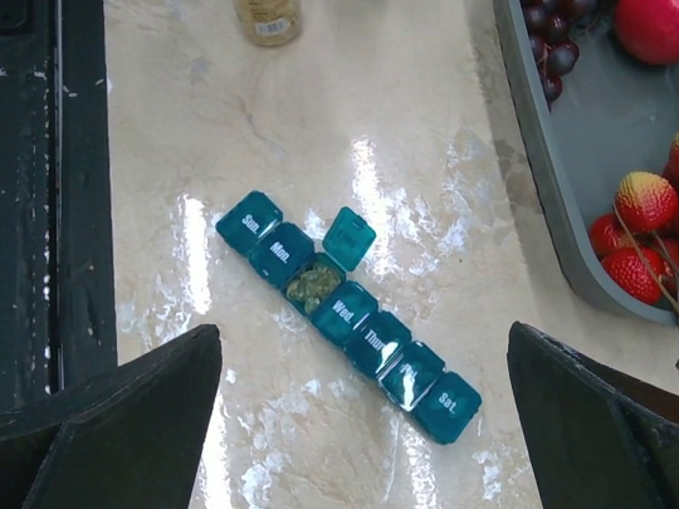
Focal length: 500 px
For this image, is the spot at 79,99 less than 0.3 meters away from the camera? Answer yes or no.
no
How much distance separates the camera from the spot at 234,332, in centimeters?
~33.1 centimeters
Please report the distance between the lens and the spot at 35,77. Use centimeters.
~38.8 centimeters
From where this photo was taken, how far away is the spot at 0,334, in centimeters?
~32.5 centimeters
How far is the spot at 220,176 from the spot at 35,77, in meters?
~0.163 meters
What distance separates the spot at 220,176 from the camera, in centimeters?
~36.7 centimeters
